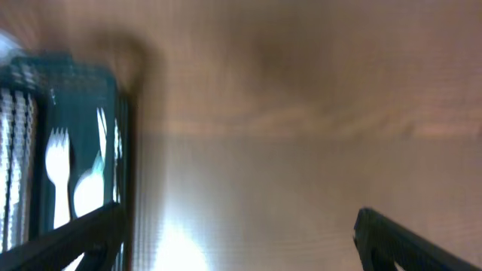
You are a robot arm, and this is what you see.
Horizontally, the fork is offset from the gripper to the left.
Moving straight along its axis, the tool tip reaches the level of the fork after 17.5 centimeters.
